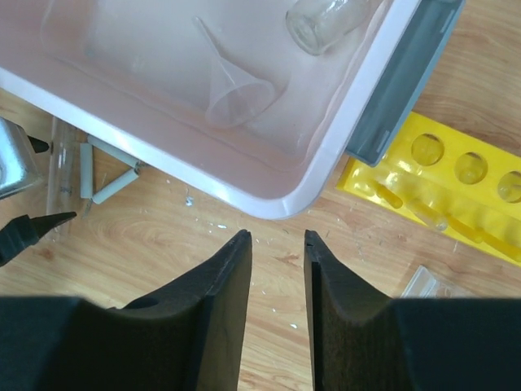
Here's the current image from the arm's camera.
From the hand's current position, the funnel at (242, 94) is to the left.
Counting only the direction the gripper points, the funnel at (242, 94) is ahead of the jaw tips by 8.1 inches.
